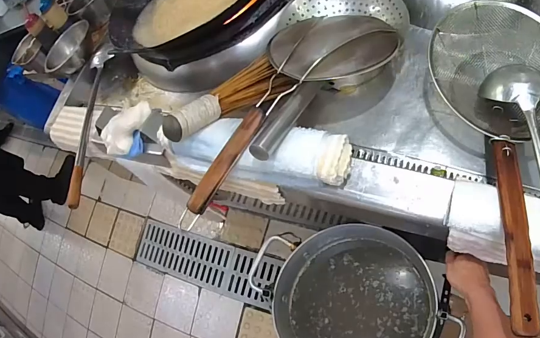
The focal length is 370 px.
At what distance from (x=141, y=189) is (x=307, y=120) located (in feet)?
4.031

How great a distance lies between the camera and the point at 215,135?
620 millimetres

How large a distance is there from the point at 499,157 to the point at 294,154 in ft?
1.030

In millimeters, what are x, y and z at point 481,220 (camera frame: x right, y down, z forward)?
(290, 67, 453)

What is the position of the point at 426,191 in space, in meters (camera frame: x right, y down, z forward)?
(0.242, 0.033, 0.545)

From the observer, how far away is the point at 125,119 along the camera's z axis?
70.9 cm

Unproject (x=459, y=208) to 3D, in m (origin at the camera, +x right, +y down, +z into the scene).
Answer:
(0.265, 0.053, 0.475)

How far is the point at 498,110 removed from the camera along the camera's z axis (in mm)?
561

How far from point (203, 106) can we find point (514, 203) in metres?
0.507

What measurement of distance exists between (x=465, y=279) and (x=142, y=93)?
851 mm

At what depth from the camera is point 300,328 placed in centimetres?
75.4

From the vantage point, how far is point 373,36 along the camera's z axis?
0.625m

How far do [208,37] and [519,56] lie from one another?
63.6 cm

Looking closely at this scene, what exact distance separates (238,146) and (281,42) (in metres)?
0.221

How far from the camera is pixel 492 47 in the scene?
607mm

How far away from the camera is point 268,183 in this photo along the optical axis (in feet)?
2.030

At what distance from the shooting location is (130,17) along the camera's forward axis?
0.865 metres

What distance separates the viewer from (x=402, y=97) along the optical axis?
67.8 centimetres
